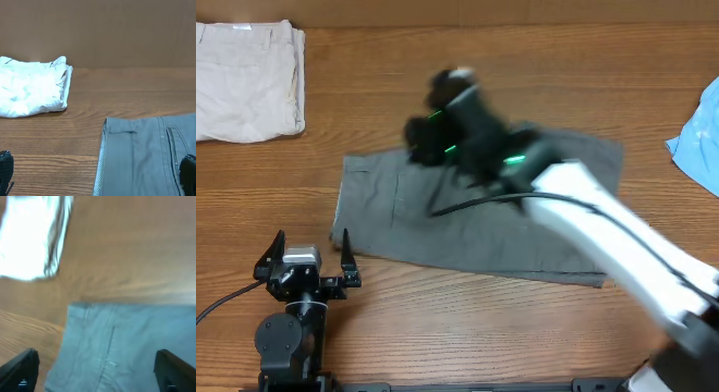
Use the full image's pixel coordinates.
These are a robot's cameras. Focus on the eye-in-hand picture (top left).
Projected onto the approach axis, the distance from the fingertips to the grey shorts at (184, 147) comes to 154 millimeters.
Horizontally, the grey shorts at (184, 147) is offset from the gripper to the right.
